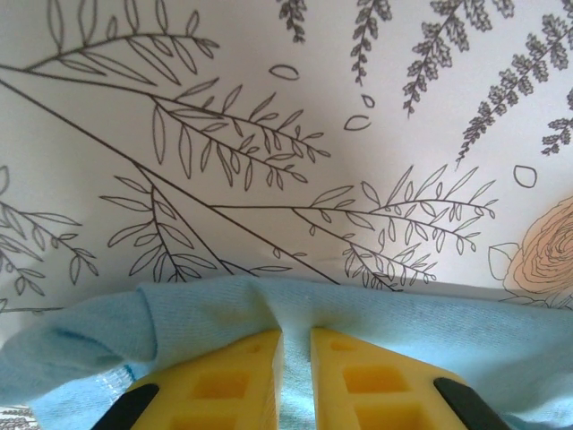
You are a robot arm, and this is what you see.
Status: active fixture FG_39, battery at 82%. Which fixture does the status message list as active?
The active fixture is FG_39.

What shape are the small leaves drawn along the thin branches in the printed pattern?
Narrow pointed ovals

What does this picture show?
Yellow gripper jaws are at a light blue cloth lying on a white surface printed with dark leafy branches and an orange flower.

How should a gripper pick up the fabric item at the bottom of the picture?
Pinch a raised fold between the jaws and lift it gently.

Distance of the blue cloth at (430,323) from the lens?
around 0.095 meters

